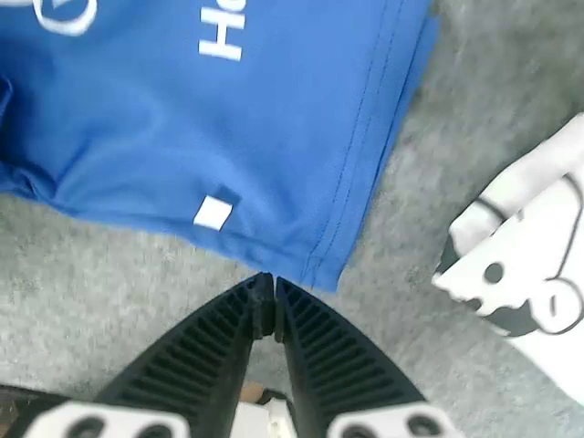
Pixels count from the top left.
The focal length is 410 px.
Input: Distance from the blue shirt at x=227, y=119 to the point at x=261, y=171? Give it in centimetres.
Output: Best guess: 3.0 centimetres.
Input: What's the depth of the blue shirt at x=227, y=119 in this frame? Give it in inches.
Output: Depth: 7.8 inches.
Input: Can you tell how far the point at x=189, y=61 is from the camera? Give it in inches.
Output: 7.6 inches, roughly.
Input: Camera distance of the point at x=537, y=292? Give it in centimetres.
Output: The point at x=537, y=292 sits about 19.1 centimetres away.
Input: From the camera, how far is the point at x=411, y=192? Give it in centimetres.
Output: The point at x=411, y=192 sits about 21.7 centimetres away.
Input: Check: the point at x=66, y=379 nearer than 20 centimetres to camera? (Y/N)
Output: N.
